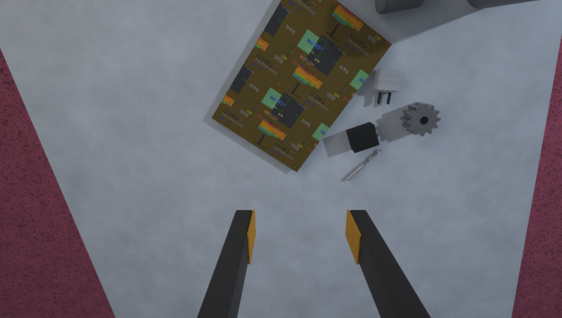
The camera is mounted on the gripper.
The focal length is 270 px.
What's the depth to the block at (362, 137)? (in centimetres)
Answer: 35.9 centimetres
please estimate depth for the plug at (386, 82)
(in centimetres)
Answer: 34.1 centimetres
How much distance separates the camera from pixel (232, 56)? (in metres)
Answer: 0.347 metres
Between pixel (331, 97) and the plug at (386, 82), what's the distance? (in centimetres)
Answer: 7.1 centimetres
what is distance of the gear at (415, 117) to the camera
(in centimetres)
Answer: 34.7 centimetres
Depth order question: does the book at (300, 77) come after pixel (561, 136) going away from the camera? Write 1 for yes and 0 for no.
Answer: 0
